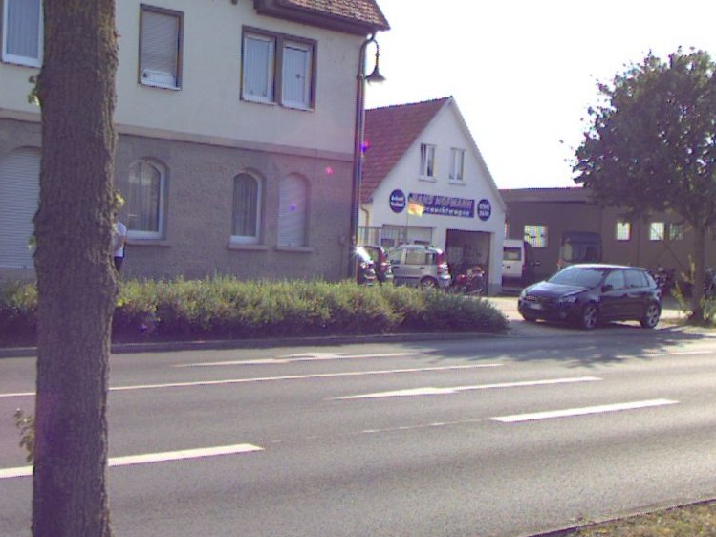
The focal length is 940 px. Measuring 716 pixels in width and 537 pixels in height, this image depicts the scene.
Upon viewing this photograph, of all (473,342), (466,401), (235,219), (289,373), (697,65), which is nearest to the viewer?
(466,401)

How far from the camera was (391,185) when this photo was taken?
38.2 metres

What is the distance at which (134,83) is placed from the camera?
18.4 m

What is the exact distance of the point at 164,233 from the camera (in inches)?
751

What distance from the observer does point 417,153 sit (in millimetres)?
39421

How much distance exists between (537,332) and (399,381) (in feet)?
29.7

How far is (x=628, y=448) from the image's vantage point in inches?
314

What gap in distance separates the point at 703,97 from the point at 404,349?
14.2 metres

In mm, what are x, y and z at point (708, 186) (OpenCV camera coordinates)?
(9565, -2196, 27992)

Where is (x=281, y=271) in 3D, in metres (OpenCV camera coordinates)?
(-1.76, 0.07, 21.23)

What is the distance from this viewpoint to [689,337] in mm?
20186

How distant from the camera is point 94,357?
2.24 meters

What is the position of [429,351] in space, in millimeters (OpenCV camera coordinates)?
(1097, 1264, 15412)

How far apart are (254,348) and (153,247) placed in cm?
510

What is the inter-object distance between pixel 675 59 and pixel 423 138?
14.3 m

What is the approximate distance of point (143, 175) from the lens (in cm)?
1897

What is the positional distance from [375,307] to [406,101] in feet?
78.0

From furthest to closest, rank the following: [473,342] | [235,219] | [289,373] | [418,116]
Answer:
[418,116]
[235,219]
[473,342]
[289,373]

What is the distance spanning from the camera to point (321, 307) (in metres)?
17.4

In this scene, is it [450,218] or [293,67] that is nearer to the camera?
[293,67]

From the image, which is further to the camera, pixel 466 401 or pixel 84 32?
pixel 466 401

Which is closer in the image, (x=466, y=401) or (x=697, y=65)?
(x=466, y=401)

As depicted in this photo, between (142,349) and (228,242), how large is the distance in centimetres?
667
